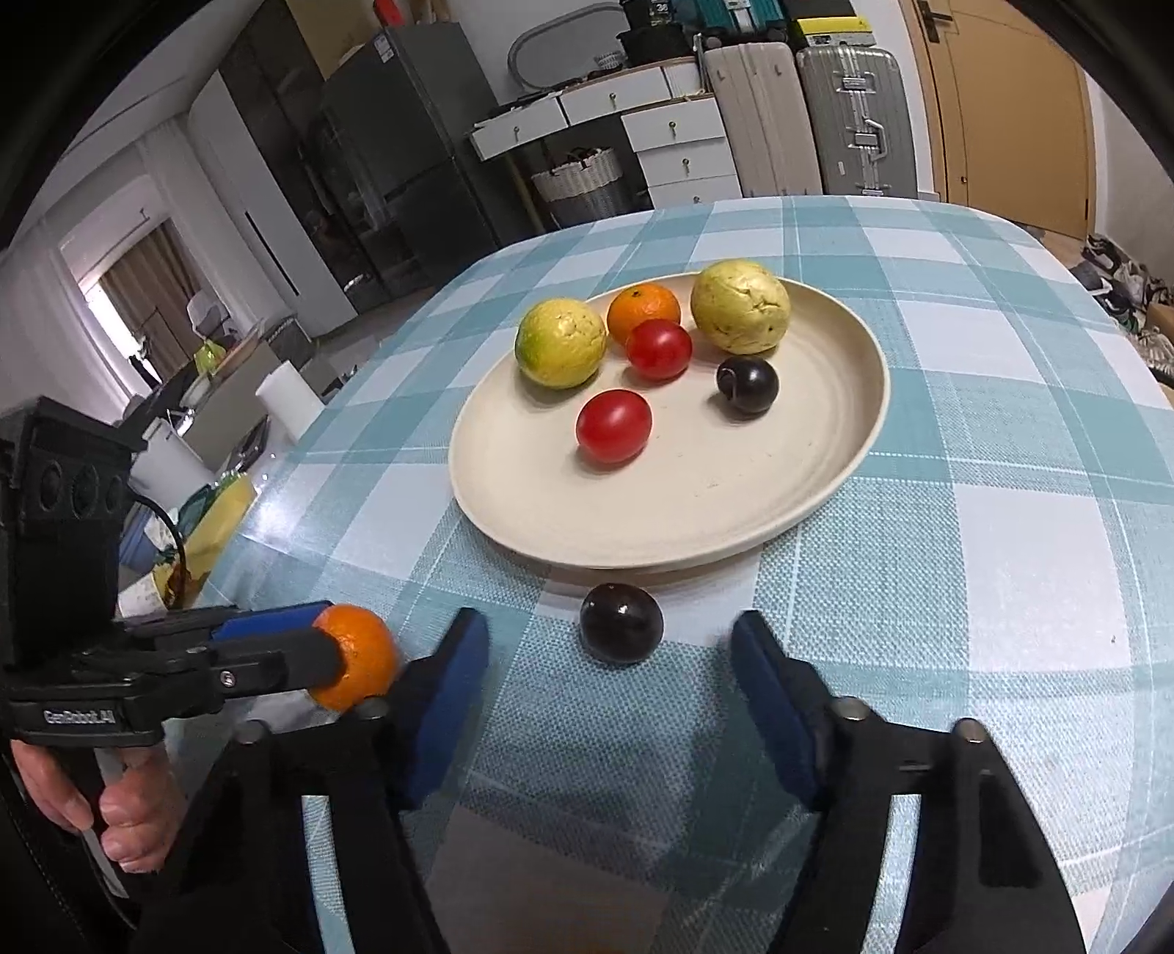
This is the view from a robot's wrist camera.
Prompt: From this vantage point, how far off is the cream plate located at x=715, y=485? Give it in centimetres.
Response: 16.7

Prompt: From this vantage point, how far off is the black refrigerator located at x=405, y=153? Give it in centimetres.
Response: 137.6

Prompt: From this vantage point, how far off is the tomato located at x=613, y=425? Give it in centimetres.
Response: 17.1

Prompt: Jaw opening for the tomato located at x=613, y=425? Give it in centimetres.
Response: 3.1

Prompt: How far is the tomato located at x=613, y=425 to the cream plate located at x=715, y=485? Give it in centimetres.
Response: 4.5

